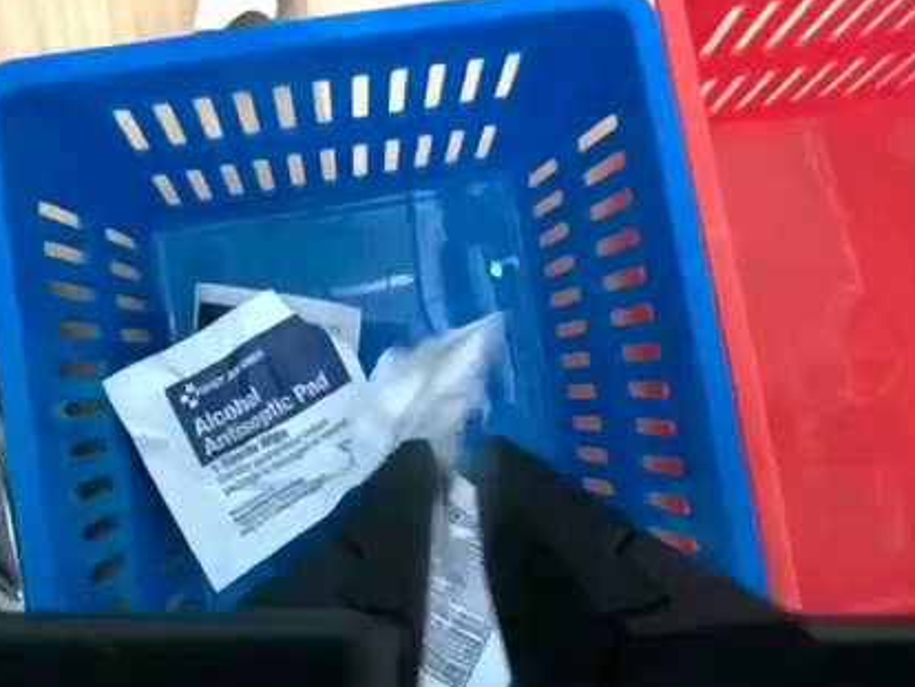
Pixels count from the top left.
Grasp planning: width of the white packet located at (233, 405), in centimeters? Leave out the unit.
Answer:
4.8
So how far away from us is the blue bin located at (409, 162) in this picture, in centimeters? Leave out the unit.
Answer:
15.7
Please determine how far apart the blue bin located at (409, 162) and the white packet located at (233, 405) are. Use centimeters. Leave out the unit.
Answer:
6.5
